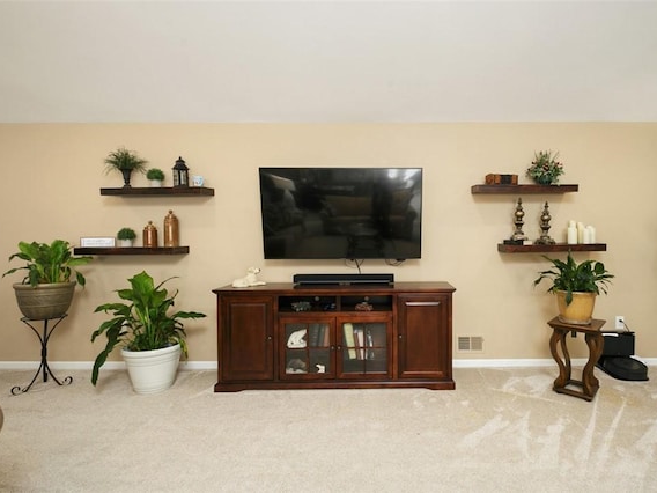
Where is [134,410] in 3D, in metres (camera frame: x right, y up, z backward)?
(-1.38, -1.16, -2.27)

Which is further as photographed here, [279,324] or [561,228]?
[561,228]

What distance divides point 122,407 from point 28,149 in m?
2.59

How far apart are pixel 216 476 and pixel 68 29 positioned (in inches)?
126

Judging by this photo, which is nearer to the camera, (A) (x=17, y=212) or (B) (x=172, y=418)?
(B) (x=172, y=418)

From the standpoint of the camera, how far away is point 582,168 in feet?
9.93

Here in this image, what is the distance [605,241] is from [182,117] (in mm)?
4138

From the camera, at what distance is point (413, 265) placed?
303 cm

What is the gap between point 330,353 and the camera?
257 cm

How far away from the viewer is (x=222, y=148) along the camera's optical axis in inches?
120

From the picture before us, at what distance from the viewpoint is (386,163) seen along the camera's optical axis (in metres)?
3.03

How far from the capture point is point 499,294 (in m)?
3.04

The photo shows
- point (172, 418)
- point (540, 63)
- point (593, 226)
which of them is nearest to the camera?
point (172, 418)

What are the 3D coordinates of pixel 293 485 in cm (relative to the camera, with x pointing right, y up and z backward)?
(-17, -117, -157)

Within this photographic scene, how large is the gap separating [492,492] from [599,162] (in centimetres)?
305

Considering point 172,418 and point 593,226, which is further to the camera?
point 593,226

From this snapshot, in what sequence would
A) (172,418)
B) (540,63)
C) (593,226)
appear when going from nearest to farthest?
1. (172,418)
2. (540,63)
3. (593,226)

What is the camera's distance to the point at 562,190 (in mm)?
2810

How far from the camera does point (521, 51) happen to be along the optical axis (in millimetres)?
2489

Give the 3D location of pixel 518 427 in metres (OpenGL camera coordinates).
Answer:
(1.20, -1.14, -2.02)

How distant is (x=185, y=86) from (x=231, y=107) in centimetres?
40

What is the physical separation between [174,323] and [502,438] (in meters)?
2.47

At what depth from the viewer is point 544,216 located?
290cm
